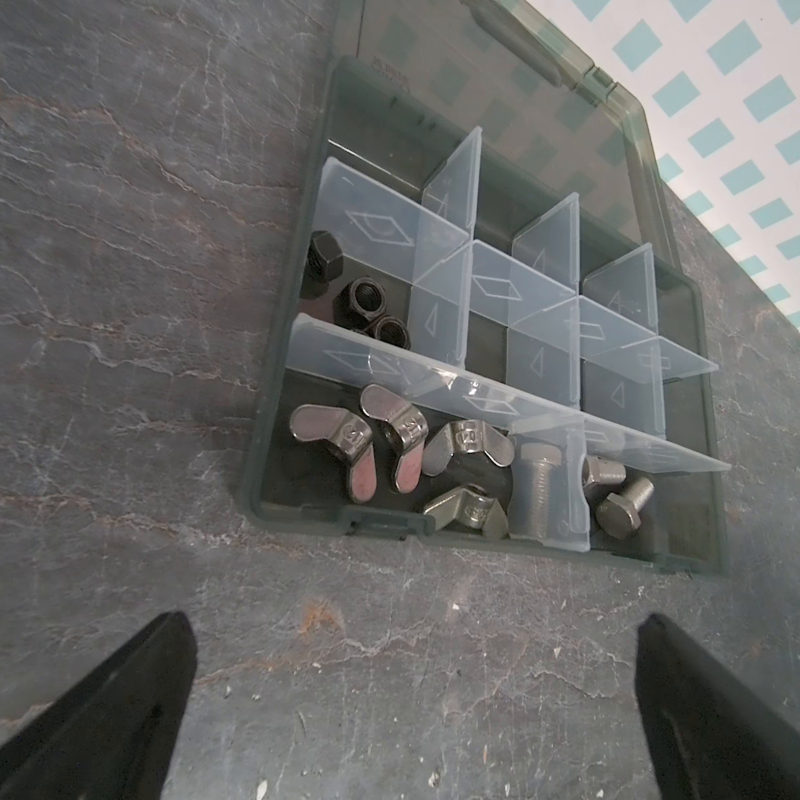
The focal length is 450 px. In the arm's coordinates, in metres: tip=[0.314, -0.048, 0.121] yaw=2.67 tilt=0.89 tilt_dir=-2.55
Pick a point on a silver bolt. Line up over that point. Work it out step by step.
Silver bolt: pixel (621, 507)
Spot straight below the gripper: (263, 586)
Error right in the image ≈ 0.210 m
Error up in the image ≈ 0.032 m
Image right, in the arm's axes = (cos(yaw), sin(yaw)) = (cos(2.67), sin(2.67)) = (-0.891, 0.454)
Image up, in the arm's axes = (-sin(yaw), cos(yaw)) = (-0.454, -0.891)
Move = error right × image right + error up × image up = 0.210 × (-0.891, 0.454) + 0.032 × (-0.454, -0.891) = (-0.202, 0.067) m
Target = tip + move = (0.314, -0.048) + (-0.202, 0.067) = (0.112, 0.019) m
Distance to move = √((-0.202)² + 0.067²) = 0.213 m
Lined up before moving (within 0.02 m)? 0.213 ≥ 0.02, so no
